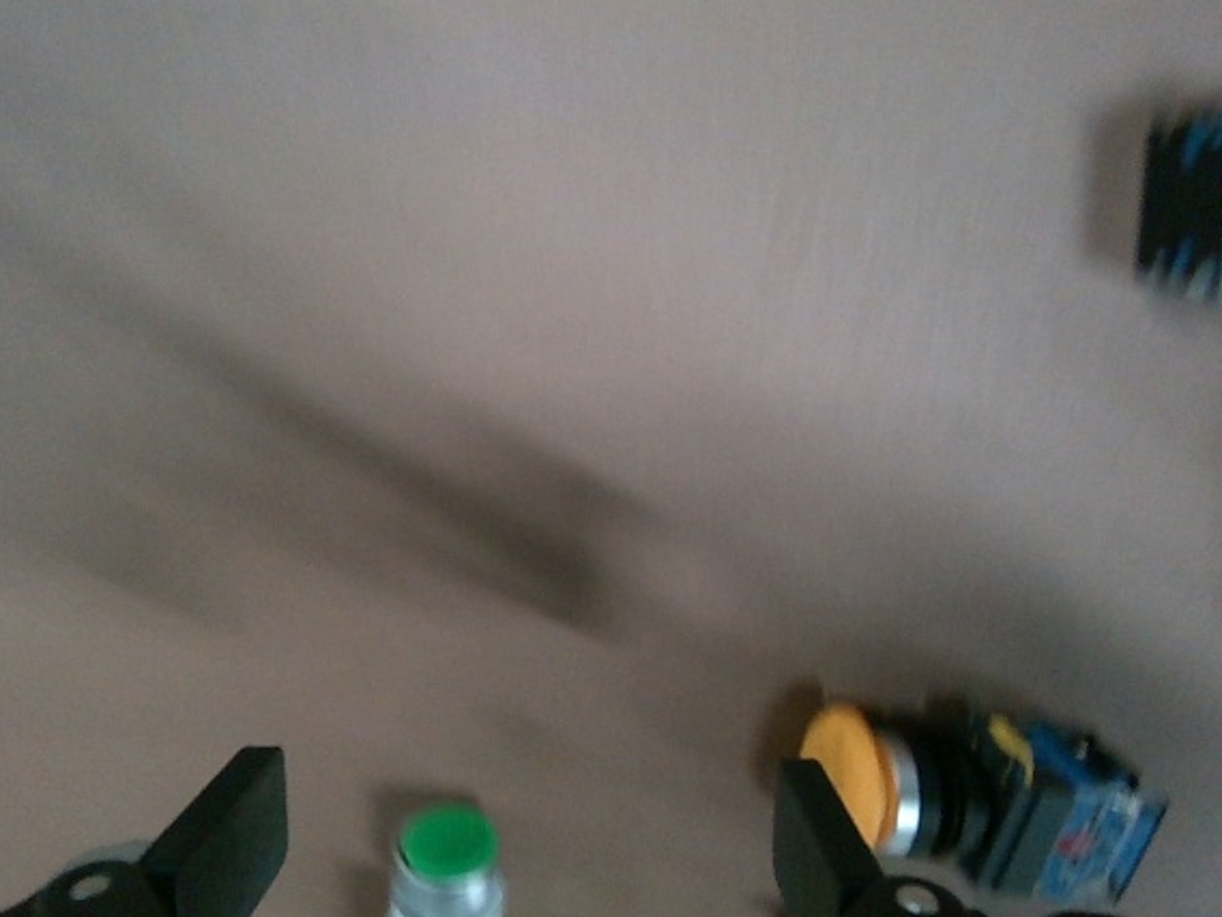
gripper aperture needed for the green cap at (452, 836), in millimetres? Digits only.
24
